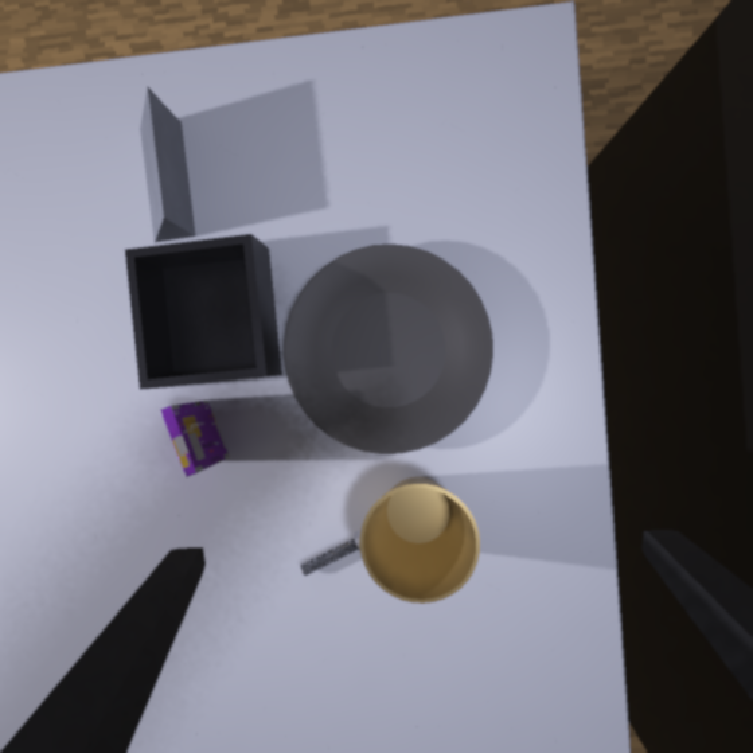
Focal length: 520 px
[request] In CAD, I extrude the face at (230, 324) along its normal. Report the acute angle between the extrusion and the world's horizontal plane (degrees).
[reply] Approximately 90 deg.
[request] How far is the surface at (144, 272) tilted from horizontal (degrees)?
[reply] Approximately 90 deg.
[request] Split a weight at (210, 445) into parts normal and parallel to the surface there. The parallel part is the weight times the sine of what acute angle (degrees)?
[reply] Approximately 90 deg.
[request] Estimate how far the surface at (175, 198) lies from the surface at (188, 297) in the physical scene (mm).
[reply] Approximately 89 mm.
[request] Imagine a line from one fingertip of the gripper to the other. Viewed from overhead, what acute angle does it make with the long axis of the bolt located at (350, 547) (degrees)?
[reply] Approximately 25 deg.
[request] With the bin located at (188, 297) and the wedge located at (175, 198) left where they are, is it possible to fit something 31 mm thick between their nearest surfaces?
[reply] No.
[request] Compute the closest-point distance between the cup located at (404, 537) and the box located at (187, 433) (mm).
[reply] Approximately 140 mm.
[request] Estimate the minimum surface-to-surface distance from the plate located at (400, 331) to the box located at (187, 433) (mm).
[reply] Approximately 84 mm.
